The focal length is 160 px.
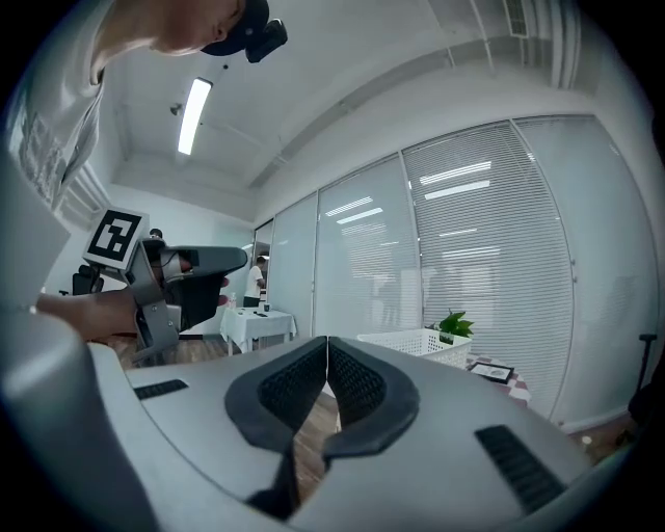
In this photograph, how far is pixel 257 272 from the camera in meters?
2.840

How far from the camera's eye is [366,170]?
154.4 cm

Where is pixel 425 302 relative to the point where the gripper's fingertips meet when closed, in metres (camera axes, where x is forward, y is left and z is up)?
(0.901, -0.677, -0.238)

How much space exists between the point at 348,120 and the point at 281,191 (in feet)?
5.499

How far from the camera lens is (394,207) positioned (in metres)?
1.280

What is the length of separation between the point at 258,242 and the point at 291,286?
1.673 meters

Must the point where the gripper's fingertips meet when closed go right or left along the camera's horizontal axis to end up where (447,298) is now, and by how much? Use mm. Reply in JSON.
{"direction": "right", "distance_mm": 792}

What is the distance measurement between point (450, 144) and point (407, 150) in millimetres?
400

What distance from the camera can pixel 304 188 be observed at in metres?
2.201

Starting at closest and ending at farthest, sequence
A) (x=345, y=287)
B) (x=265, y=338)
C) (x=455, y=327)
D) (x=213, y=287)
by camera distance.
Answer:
(x=213, y=287) → (x=455, y=327) → (x=345, y=287) → (x=265, y=338)

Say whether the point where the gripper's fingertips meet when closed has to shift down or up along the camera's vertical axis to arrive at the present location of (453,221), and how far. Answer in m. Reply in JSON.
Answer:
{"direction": "up", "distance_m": 0.343}

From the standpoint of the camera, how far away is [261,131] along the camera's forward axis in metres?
2.051

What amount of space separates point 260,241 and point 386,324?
2869mm

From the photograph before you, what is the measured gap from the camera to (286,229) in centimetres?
237.5

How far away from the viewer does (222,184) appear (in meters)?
2.875

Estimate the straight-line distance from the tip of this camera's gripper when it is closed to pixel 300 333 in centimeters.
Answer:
193.7

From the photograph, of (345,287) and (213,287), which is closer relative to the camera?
(213,287)

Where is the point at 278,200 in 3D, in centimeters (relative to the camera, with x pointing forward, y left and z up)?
(269.1, 96.9, 114.2)

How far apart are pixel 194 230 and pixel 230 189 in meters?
1.236

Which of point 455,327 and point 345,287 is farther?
point 345,287

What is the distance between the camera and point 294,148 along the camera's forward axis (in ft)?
8.435

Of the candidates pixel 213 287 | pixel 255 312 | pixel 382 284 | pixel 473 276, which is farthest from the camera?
pixel 255 312

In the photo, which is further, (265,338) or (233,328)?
(265,338)

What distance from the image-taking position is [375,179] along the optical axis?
1.451 meters

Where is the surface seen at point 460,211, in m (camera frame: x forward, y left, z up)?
(0.912, -0.925, 0.364)

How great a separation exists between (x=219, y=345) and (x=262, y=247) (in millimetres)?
1978

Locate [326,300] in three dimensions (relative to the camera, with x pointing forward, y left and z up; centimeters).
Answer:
(163.1, 5.4, -40.9)
